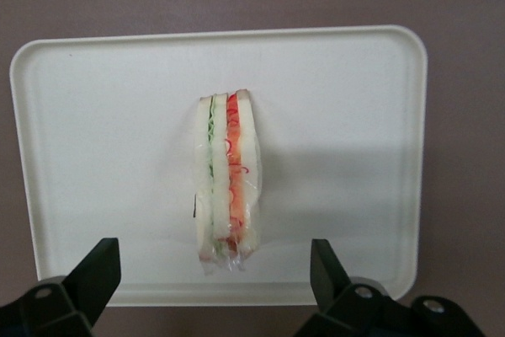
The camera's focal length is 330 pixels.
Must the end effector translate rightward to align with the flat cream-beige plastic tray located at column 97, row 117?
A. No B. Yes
A.

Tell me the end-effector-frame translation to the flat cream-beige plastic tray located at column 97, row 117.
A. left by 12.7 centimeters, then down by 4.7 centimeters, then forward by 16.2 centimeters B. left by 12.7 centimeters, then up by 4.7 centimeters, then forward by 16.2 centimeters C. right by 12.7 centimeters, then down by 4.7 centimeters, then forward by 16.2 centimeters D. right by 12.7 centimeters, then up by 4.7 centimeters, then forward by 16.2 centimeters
B.

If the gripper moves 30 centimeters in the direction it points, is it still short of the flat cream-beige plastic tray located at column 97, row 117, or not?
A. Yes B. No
B.

